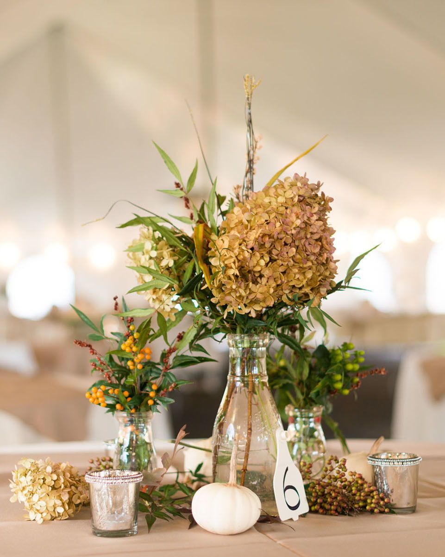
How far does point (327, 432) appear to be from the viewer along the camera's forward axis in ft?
14.6

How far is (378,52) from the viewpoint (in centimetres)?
701

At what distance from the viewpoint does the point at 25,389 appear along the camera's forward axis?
317 cm

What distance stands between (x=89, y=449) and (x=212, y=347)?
5.75 meters

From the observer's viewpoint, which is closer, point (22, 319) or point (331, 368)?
point (331, 368)

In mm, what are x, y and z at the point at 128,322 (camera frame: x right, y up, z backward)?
(-132, -62, -970)

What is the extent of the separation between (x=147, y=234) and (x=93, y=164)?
6675mm

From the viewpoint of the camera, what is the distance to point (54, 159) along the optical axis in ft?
24.1

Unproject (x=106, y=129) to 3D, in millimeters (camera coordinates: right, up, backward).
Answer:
(-1248, 1605, -7484)

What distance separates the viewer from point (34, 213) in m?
7.29

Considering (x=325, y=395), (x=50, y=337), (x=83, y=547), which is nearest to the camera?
(x=83, y=547)

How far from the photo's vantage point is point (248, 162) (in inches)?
39.7

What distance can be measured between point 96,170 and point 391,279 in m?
3.35

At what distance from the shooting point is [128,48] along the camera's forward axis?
7.47 metres

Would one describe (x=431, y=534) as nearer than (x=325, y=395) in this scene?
Yes

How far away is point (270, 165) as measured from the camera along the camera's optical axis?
755 cm

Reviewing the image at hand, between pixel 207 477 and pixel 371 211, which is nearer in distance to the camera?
pixel 207 477

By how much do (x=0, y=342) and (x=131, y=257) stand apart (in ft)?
20.1

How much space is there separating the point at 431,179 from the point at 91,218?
3.56 m

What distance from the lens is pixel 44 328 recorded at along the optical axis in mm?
7020

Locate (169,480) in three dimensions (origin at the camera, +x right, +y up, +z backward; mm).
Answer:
(-88, -334, -1147)

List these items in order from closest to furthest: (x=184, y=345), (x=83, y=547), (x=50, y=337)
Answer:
(x=83, y=547), (x=184, y=345), (x=50, y=337)

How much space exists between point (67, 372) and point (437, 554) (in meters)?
4.29
